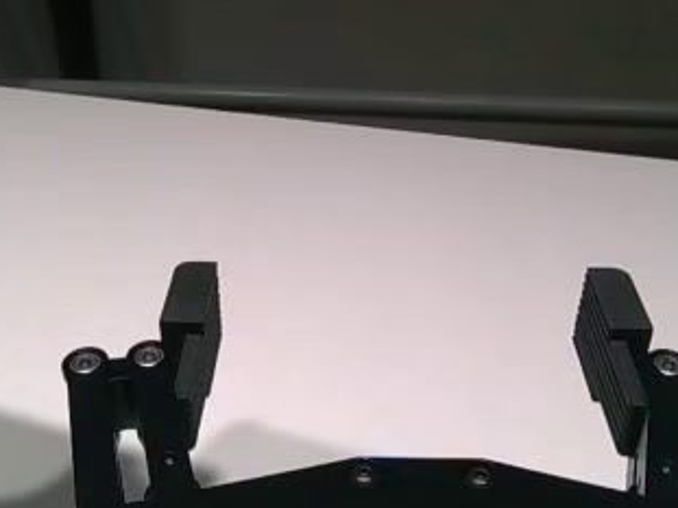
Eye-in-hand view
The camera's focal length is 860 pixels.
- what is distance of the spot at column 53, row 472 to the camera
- 27.9 cm
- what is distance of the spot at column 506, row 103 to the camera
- 77.1 cm
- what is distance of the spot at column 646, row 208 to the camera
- 40.0 cm
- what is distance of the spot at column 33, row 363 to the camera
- 32.0 cm
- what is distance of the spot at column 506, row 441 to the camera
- 28.8 cm
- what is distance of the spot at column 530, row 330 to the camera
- 33.2 cm
